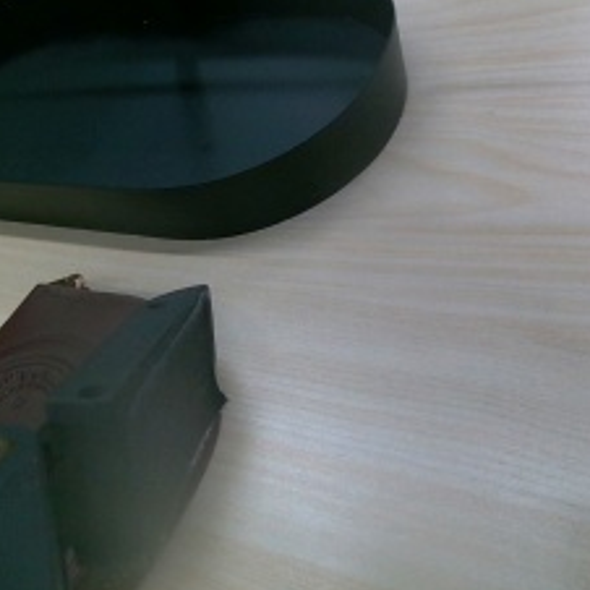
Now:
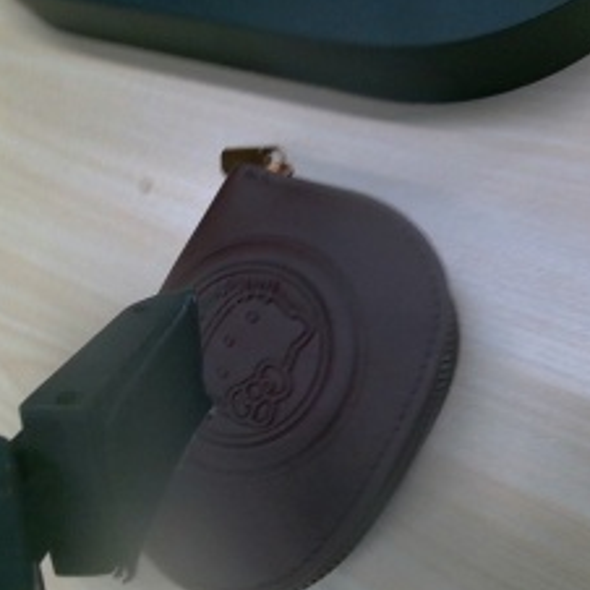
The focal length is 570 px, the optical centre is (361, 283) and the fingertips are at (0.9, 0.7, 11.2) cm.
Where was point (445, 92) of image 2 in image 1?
[225, 226]
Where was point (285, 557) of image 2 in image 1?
out of view
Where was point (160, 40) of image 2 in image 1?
[4, 207]
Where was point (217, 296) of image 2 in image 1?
out of view
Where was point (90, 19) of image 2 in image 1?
out of view
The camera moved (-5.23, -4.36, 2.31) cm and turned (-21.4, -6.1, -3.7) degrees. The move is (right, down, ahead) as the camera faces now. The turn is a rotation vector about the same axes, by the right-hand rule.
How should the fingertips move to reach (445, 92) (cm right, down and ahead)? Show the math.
Same point in image 1: (225, 226)
Lens distortion: small
Without the rotation = (225, 226) rotated by (21.4, 6.1, 3.7) degrees = (288, -13)
Shift in x = 288 - 445 = -157 px
Pixels from centre = 288 - 361 = -73 px
Depth = (focal length * move right - pixels from centre * move ahead) / shift = (570 * (-5.23) - (-73) * 2.31) / (-157) = (-2981.1 - (-168.63)) / (-157) = -2812.47 / (-157) = 17.9 cm
Right of the camera = (x - centre x) * depth / focal length = (445 - 361) * 17.9 / 570 = 2.6 cm
Down from the camera = (y - centre y) * depth / focal length = (92 - 283) * 17.9 / 570 = -6.0 cm
Offset = (right, down, depth) - fingertips = (2.6, -6.0, 17.9) - (0.9, 0.7, 11.2) = (1.7, -6.7, 6.7) cm
Between the fingers? no
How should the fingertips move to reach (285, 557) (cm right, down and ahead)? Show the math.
Same point in image 1: out of view, so can't triangulate
Depth by eye ≈ 13.1 cm
Right of the camera = (x - centre x) * depth / focal length = (285 - 361) * 13.1 / 570 = -1.7 cm
Down from the camera = (y - centre y) * depth / focal length = (557 - 283) * 13.1 / 570 = 6.3 cm
Offset = (right, down, depth) - fingertips = (-1.7, 6.3, 13.1) - (0.9, 0.7, 11.2) = (-2.6, 5.6, 1.9) cm
Between the fingers? no
